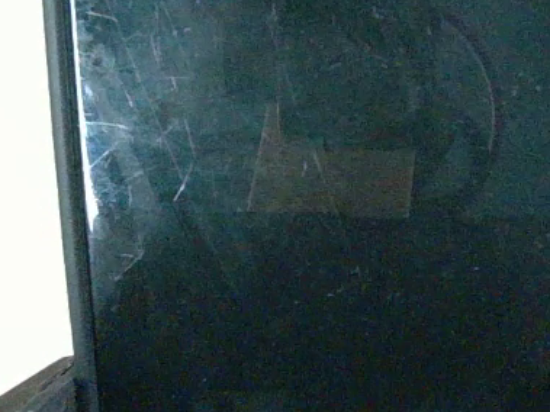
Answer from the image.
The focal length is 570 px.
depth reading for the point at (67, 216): 7.8 centimeters
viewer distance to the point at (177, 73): 7.2 centimeters
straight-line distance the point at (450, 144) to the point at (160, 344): 4.8 centimeters
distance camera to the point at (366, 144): 7.1 centimeters
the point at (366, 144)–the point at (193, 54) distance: 2.4 centimeters
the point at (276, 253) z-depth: 7.6 centimeters
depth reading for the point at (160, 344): 8.0 centimeters
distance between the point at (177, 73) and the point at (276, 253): 2.6 centimeters
